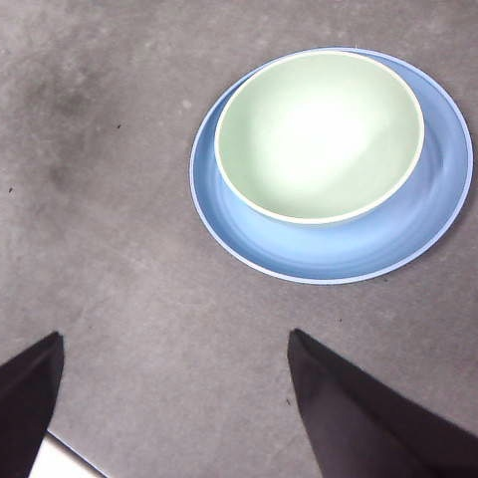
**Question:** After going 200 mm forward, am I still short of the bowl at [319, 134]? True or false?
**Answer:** True

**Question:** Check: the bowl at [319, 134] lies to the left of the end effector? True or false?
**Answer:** False

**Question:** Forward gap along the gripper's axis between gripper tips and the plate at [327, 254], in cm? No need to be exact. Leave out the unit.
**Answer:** 20

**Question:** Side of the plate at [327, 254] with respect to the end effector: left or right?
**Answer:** right

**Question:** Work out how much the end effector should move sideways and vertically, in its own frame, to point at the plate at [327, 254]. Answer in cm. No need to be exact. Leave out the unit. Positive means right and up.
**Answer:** [11, -6]

